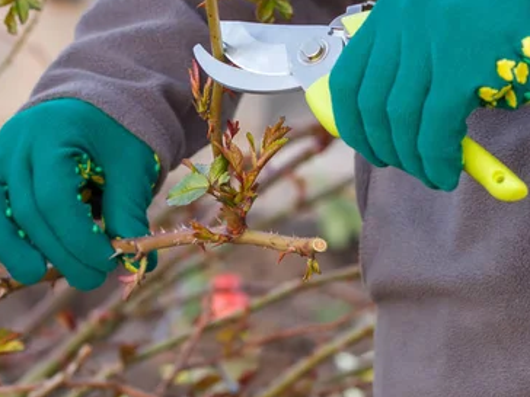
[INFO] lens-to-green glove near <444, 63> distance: 36.4 inches.
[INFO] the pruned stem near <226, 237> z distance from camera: 38.2 inches.
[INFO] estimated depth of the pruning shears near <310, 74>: 41.0 inches.
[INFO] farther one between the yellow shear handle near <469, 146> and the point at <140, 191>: The point at <140, 191>.
